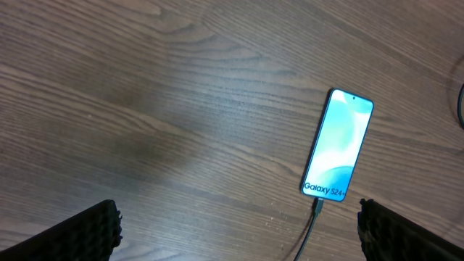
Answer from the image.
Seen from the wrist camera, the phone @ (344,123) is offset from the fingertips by 16.0 centimeters to the right.
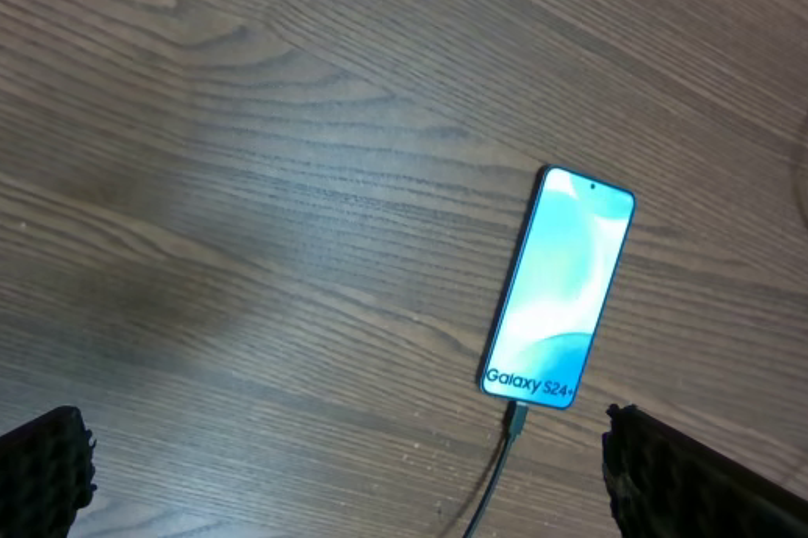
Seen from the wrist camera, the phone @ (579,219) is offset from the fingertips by 16.4 centimeters to the right.
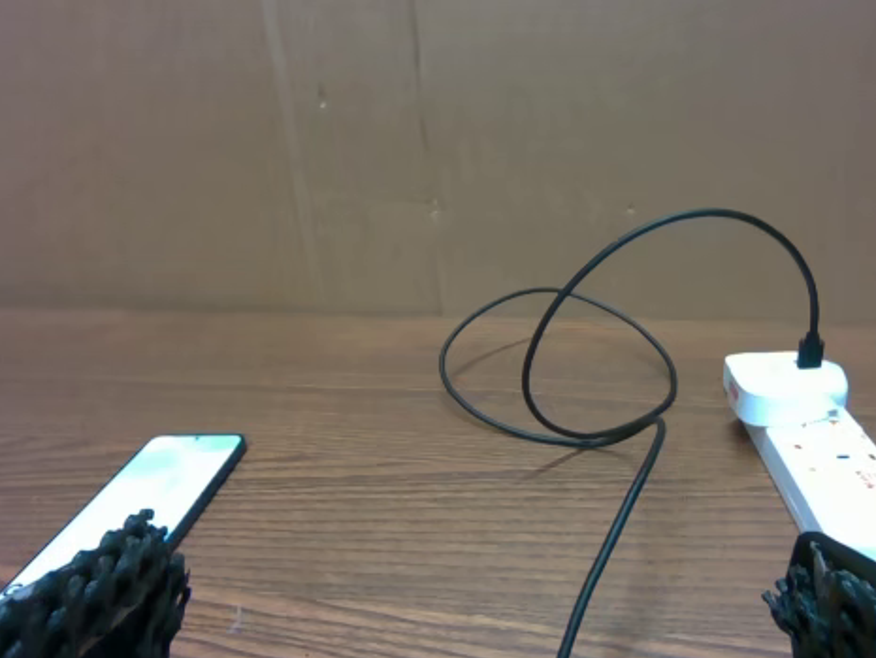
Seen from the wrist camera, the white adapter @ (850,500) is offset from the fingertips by 19.5 centimeters to the right.
